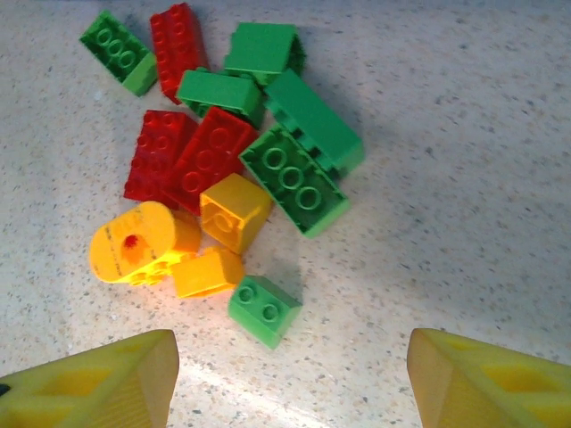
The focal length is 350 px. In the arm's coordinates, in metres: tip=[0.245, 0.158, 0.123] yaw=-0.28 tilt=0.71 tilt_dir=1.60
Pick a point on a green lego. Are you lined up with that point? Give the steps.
Green lego: pixel (119, 51)
Going straight down, the gripper lands at: (342, 318)
Gap right in the picture ≈ -0.149 m
Gap up in the picture ≈ 0.187 m
Picture right, in the arm's axes = (cos(yaw), sin(yaw)) = (cos(-0.28), sin(-0.28)) = (0.961, -0.276)
Picture up, in the arm's axes = (-sin(yaw), cos(yaw)) = (0.276, 0.961)
Move = gap right × picture right + gap up × picture up = -0.149 × (0.961, -0.276) + 0.187 × (0.276, 0.961) = (-0.092, 0.221) m
Target = tip + move = (0.245, 0.158) + (-0.092, 0.221) = (0.153, 0.379) m
Distance to move = √((-0.092)² + 0.221²) = 0.239 m
Lined up (within 0.02 m)? 0.239 ≥ 0.02, so no
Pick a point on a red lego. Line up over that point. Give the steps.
Red lego: pixel (175, 27)
Going straight down, the gripper lands at: (342, 318)
Gap right in the picture ≈ -0.103 m
Gap up in the picture ≈ 0.196 m
Picture right, in the arm's axes = (cos(yaw), sin(yaw)) = (cos(-0.28), sin(-0.28)) = (0.961, -0.276)
Picture up, in the arm's axes = (-sin(yaw), cos(yaw)) = (0.276, 0.961)
Move = gap right × picture right + gap up × picture up = -0.103 × (0.961, -0.276) + 0.196 × (0.276, 0.961) = (-0.045, 0.217) m
Target = tip + move = (0.245, 0.158) + (-0.045, 0.217) = (0.200, 0.375) m
Distance to move = √((-0.045)² + 0.217²) = 0.222 m
Lined up to begin with (within 0.02 m)? 0.222 ≥ 0.02, so no
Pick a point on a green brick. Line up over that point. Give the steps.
Green brick: pixel (298, 185)
Going straight down, the gripper lands at: (342, 318)
Gap right in the picture ≈ -0.019 m
Gap up in the picture ≈ 0.075 m
Picture right, in the arm's axes = (cos(yaw), sin(yaw)) = (cos(-0.28), sin(-0.28)) = (0.961, -0.276)
Picture up, in the arm's axes = (-sin(yaw), cos(yaw)) = (0.276, 0.961)
Move = gap right × picture right + gap up × picture up = -0.019 × (0.961, -0.276) + 0.075 × (0.276, 0.961) = (0.002, 0.077) m
Target = tip + move = (0.245, 0.158) + (0.002, 0.077) = (0.247, 0.235) m
Distance to move = √(0.002² + 0.077²) = 0.077 m
Lined up to begin with (within 0.02 m)? 0.077 ≥ 0.02, so no
